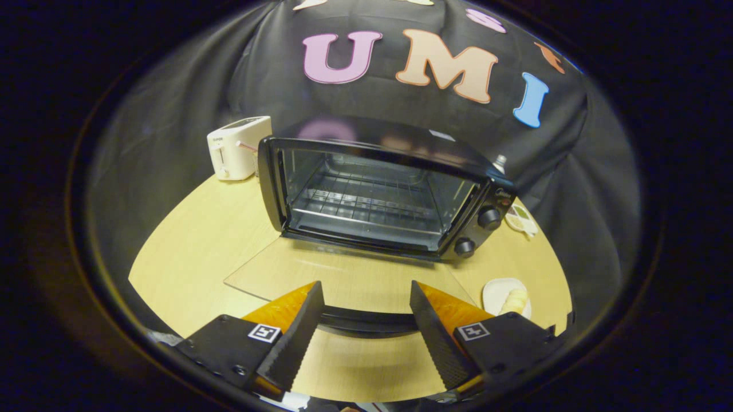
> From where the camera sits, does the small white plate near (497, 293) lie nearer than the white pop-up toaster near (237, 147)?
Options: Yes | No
Yes
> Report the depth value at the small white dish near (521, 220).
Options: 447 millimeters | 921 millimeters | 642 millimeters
447 millimeters
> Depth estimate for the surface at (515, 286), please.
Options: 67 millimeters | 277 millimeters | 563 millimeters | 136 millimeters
277 millimeters
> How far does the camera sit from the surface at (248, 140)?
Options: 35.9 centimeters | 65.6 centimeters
35.9 centimeters
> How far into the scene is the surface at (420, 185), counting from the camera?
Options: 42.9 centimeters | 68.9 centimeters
42.9 centimeters
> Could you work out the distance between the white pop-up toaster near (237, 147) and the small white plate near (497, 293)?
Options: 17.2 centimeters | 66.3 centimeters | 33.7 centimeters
66.3 centimeters
